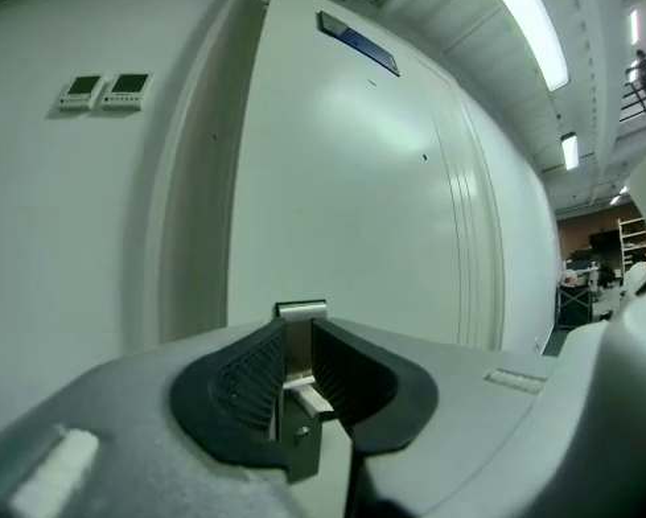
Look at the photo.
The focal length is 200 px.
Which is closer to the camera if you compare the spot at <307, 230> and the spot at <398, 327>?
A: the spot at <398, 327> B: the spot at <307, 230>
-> B
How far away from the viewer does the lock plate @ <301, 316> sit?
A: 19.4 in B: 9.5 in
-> B
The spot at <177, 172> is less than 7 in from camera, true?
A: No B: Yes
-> A
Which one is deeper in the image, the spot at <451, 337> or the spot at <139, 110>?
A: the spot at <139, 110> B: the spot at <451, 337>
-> B
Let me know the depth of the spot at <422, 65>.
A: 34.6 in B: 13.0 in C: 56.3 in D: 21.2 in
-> D
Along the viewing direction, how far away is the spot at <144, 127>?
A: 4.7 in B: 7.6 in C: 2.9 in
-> B
